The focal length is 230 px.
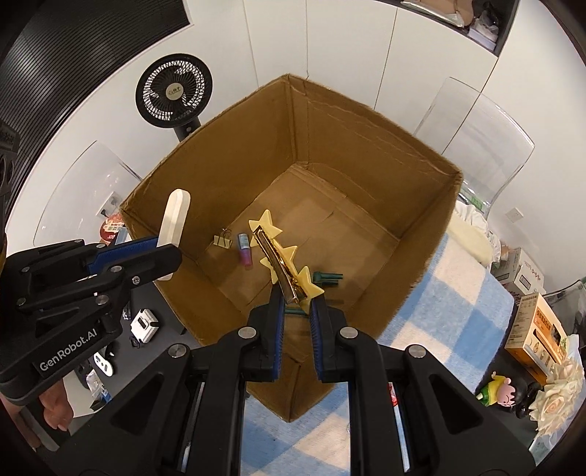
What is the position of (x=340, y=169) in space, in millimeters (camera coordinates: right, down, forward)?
(83, -110, 382)

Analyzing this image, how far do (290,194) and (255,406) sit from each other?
397 millimetres

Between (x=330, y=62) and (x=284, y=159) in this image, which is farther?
(x=330, y=62)

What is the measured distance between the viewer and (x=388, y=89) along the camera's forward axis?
2.775 ft

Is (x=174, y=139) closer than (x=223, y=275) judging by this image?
No

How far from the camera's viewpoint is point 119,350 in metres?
0.329

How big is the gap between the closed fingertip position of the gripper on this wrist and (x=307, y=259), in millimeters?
250

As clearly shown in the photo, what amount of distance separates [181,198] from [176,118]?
1.928ft

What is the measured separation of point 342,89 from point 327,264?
1.059 m

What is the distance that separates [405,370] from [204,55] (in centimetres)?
142.9

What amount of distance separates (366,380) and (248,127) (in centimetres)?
31.7

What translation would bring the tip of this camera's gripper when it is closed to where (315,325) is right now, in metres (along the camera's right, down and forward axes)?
(0.008, 0.002, -0.042)

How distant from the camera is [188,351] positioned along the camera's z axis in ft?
0.213

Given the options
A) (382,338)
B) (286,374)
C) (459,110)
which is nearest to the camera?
(286,374)

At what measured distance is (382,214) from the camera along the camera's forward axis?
375 millimetres

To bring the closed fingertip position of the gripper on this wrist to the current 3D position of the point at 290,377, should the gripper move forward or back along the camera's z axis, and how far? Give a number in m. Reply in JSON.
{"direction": "forward", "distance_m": 0.094}

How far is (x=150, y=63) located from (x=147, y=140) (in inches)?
17.31

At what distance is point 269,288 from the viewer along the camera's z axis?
14.27 inches

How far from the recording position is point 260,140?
0.330 metres

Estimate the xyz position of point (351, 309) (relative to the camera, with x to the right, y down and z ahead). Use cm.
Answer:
(9.0, 12.1, 32.8)

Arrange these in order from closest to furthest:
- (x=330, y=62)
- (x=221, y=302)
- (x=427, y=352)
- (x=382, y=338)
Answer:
(x=427, y=352)
(x=221, y=302)
(x=382, y=338)
(x=330, y=62)

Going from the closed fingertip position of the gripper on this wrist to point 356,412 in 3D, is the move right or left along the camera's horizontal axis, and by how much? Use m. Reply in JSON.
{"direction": "right", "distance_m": 0.016}

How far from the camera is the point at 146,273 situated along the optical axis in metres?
0.104

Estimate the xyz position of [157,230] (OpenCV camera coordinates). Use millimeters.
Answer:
(-187, -2, 270)

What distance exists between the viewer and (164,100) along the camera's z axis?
47.6 cm

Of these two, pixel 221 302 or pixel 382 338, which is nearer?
pixel 221 302

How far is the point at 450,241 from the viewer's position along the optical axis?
38.2cm
